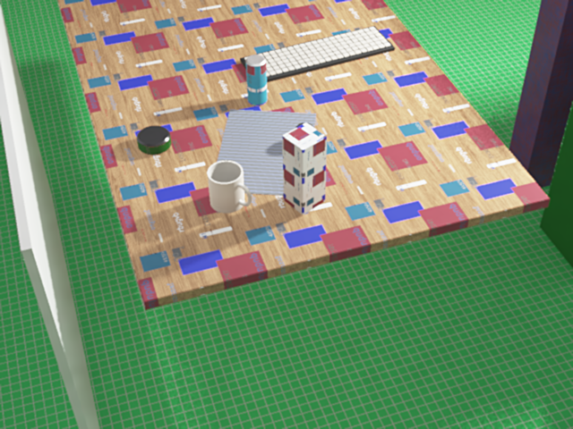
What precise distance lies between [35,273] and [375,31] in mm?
1344

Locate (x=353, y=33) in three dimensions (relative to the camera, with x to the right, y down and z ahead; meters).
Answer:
(0.198, -0.539, 2.532)

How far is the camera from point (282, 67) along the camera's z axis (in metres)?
2.406

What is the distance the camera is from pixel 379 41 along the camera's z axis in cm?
249.8

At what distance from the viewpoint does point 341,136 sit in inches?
86.74

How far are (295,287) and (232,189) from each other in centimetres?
119.2

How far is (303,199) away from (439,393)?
1.101 meters

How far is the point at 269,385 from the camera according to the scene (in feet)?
9.115

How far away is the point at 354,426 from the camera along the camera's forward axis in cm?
266.3

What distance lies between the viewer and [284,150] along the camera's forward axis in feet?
6.282

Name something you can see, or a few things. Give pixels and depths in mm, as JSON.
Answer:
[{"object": "box", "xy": [304, 168], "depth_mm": 1894}, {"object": "can", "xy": [154, 139], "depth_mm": 2145}]

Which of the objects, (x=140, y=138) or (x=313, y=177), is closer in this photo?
(x=313, y=177)

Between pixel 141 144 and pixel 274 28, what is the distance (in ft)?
2.234

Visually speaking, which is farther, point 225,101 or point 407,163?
point 225,101

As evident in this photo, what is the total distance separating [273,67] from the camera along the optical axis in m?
2.406

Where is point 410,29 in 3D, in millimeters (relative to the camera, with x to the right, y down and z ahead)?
(633, -944, 4352)

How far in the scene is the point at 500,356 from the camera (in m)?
2.854

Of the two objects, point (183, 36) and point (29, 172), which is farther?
point (183, 36)
